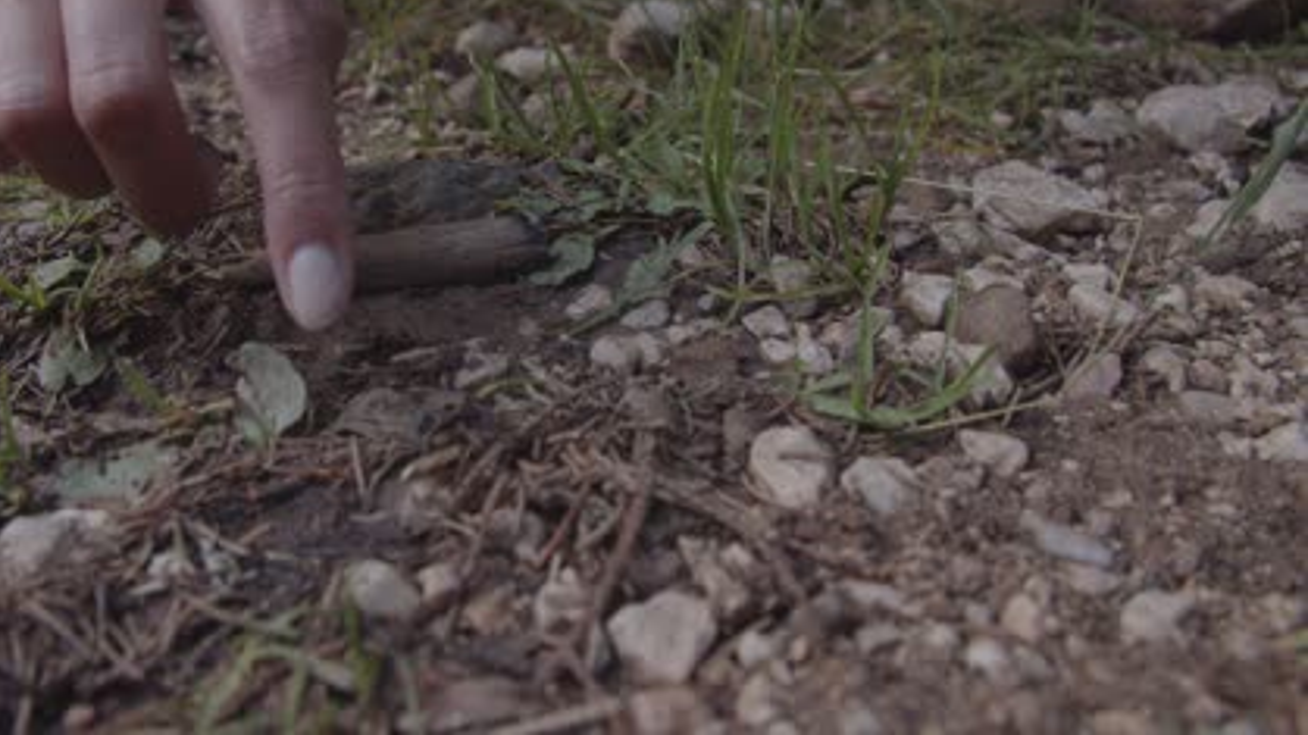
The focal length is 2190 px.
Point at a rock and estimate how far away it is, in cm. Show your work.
Location: (1212, 114)
Edge pixels: (1140, 123), (1281, 104)
Span in the image = sqrt((1281 - 1140)**2 + (123 - 104)**2) = 142 px
Actual span ~ 4.2 cm
Depth = focal length * actual span / span in the image = 2190 * 4.2 / 142 = 64.8 cm
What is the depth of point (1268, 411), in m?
0.517
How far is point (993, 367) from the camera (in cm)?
52.3
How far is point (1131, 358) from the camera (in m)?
0.536
